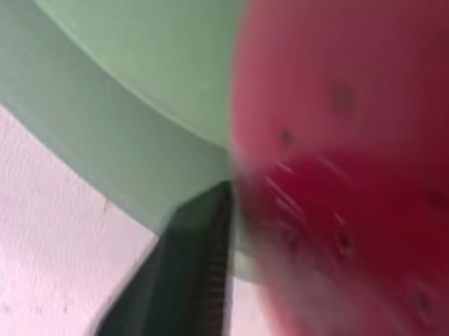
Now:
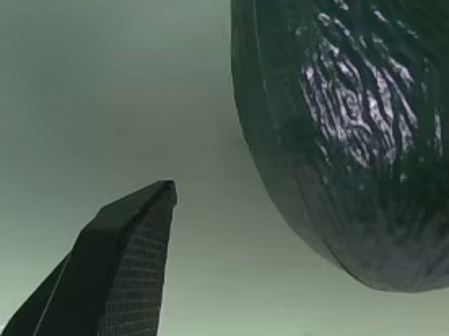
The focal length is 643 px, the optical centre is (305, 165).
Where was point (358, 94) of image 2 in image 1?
out of view
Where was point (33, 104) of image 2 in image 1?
out of view
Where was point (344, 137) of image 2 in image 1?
out of view
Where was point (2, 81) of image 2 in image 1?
out of view
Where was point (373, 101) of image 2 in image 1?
out of view
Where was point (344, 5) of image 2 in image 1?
out of view
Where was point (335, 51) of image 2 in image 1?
out of view
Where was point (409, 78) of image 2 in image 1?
out of view
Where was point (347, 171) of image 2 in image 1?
out of view
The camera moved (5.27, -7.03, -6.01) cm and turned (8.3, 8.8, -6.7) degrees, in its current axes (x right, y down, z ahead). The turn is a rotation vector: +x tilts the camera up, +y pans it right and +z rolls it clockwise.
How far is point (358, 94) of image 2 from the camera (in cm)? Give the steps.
Match in image 1: out of view, so can't triangulate
Estimated depth ≈ 10.8 cm
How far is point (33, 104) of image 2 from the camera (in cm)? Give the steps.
Match in image 1: out of view, so can't triangulate
Estimated depth ≈ 14.6 cm
